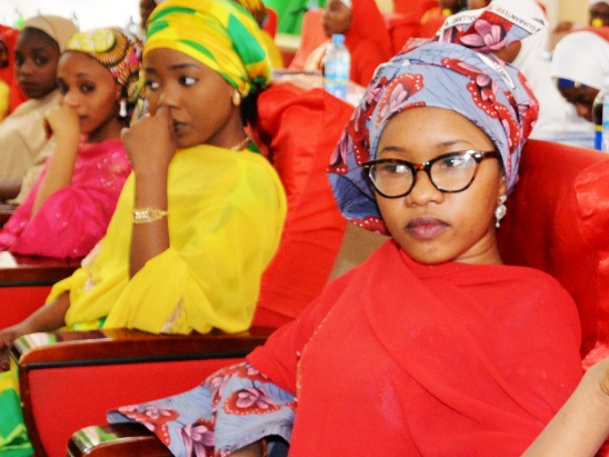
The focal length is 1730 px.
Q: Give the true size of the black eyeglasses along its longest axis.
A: 0.14 m
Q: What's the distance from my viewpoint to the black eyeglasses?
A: 1.88 m
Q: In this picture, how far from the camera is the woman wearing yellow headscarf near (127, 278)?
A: 2.56 m
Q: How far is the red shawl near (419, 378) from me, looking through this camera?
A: 1.84 m
